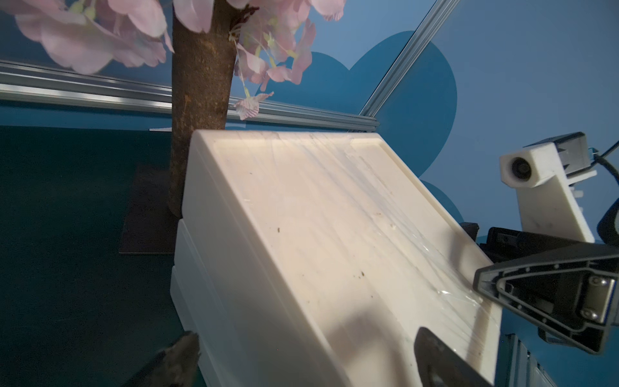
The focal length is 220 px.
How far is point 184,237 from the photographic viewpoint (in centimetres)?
17.5

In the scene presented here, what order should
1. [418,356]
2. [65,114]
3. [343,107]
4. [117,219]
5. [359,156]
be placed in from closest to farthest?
[418,356] < [359,156] < [117,219] < [65,114] < [343,107]

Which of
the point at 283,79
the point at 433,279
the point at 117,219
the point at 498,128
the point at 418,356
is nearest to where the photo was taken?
the point at 418,356

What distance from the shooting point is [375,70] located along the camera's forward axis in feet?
1.945

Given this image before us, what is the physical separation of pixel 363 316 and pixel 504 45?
2.187 ft

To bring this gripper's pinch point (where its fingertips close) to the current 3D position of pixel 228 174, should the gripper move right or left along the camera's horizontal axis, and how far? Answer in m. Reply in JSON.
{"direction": "left", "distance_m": 0.041}

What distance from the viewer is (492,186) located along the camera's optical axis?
20.79 inches

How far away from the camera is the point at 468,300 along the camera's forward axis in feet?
0.510

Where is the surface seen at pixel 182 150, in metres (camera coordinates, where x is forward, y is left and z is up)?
(0.227, 0.128, 0.057)

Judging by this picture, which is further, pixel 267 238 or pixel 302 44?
pixel 302 44

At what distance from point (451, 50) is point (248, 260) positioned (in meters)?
0.696

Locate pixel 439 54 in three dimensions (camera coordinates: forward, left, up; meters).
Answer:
(0.553, -0.343, 0.367)

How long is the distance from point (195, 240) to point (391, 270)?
0.452 ft

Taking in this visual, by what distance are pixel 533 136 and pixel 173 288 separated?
71.3cm

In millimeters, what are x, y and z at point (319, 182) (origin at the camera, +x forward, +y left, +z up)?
(151, -10, 17)

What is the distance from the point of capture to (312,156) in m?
0.166

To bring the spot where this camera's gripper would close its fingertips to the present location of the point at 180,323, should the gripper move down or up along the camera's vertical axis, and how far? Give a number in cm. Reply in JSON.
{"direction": "down", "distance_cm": 6.9}

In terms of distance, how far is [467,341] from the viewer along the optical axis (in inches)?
5.34

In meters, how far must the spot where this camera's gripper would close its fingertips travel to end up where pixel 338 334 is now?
0.015

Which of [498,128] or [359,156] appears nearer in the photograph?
[359,156]

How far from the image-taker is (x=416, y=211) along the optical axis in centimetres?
19.1

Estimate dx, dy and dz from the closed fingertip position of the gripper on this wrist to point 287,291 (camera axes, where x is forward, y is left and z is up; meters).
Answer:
(0.003, 0.008, 0.016)

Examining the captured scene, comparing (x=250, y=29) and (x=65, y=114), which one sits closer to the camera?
(x=250, y=29)

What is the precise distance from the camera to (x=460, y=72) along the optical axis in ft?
1.747

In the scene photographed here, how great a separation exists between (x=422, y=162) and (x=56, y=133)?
2.468ft

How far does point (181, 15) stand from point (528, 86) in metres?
0.658

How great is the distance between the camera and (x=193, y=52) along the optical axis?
6.50 inches
